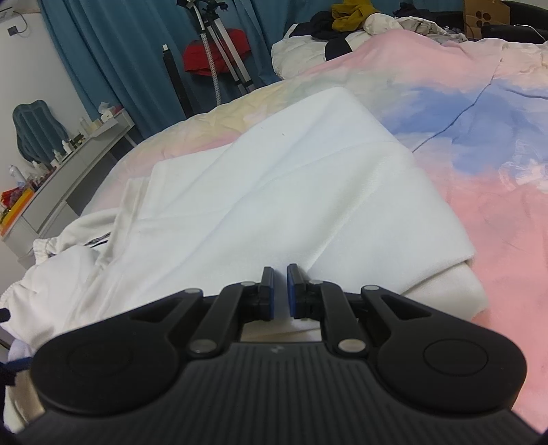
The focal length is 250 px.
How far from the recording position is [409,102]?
0.297 meters

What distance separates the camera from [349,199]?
0.157 meters

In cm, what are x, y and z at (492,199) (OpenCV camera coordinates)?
(19.4, -1.3, 17.2)

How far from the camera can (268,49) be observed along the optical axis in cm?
130.3

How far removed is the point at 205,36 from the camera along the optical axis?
1090 millimetres

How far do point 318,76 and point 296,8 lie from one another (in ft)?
3.662

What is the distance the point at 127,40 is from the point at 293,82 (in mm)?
1586

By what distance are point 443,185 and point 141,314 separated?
0.799 ft

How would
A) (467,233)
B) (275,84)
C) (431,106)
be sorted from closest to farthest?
(467,233) < (431,106) < (275,84)

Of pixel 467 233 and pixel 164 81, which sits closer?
pixel 467 233

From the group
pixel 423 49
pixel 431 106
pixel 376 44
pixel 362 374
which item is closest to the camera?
pixel 362 374

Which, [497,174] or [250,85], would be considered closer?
[497,174]

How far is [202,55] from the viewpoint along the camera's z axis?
1.225m

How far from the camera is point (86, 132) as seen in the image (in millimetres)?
1372

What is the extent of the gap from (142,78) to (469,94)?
1.901 meters

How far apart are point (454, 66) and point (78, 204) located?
6.406 ft

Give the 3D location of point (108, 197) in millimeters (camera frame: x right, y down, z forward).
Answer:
(-393, -38, 488)

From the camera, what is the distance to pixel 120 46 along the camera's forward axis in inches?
48.77

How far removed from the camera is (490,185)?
182 millimetres

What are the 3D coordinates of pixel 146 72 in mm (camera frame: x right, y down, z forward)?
(-936, -1001, 1410)

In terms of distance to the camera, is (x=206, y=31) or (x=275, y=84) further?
(x=206, y=31)

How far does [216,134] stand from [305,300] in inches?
18.00

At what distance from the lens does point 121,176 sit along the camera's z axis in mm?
531
